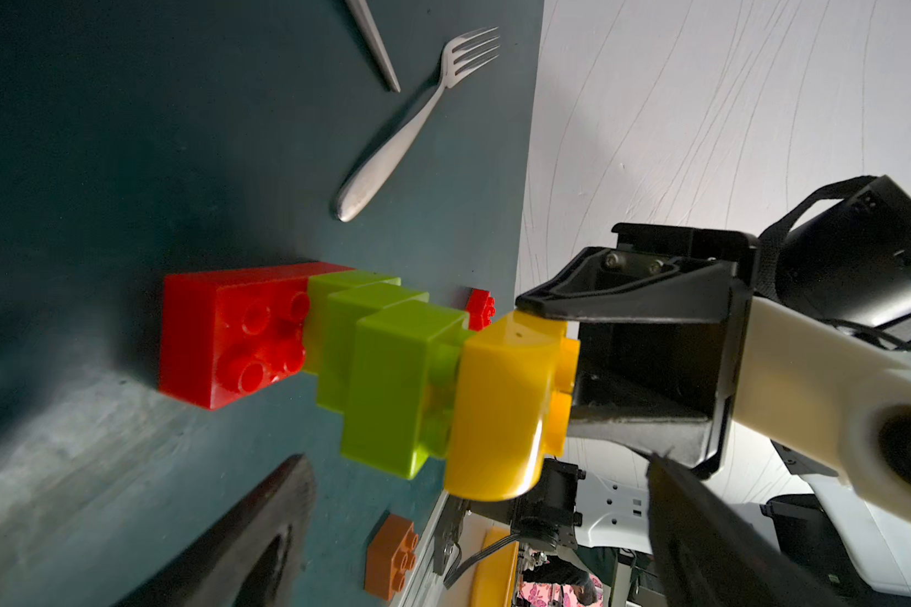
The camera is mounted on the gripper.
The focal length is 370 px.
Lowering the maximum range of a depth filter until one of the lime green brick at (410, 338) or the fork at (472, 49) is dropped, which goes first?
The fork.
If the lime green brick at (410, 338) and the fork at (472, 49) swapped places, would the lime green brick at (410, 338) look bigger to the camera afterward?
No.
